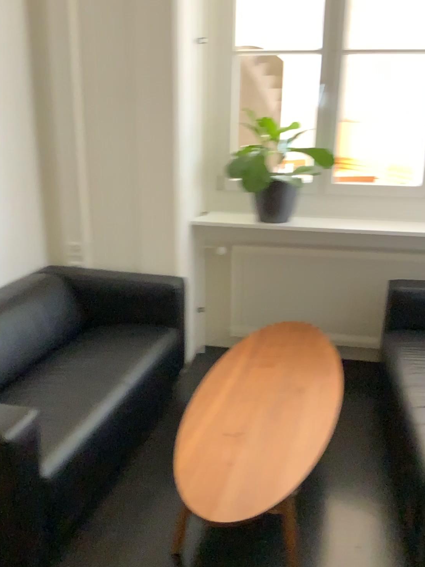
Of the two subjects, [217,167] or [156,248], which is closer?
[156,248]

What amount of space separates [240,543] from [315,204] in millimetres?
2084

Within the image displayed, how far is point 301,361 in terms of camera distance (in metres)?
2.92

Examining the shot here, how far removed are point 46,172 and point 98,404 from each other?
5.49ft

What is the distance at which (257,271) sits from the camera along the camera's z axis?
3.82m

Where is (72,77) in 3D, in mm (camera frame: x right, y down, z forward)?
(-758, -1114, 3378)

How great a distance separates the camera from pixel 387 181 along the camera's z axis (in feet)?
11.9

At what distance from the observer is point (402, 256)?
358 centimetres

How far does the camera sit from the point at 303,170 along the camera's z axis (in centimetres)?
355

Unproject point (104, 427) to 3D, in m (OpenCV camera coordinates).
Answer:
(-0.41, 0.55, 2.34)

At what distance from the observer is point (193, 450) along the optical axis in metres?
2.14

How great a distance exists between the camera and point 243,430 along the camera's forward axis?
2.28 m

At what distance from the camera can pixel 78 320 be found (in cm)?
330

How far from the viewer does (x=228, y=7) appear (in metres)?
3.60

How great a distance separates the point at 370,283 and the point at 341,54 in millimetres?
1306

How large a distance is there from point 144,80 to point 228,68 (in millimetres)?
640

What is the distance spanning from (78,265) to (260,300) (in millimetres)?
1138

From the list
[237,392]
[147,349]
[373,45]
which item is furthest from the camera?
[373,45]

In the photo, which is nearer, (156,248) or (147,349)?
(147,349)

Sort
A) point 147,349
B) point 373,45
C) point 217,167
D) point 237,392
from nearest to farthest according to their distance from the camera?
point 237,392 → point 147,349 → point 373,45 → point 217,167

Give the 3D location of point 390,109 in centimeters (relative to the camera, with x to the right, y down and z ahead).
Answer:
(101, -98, 354)

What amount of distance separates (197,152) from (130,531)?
212 cm
